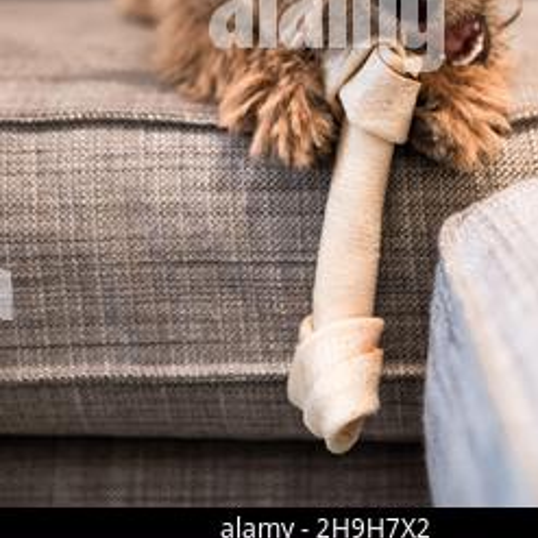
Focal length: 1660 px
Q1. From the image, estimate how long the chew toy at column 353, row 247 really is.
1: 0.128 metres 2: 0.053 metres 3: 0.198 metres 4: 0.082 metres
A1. 3

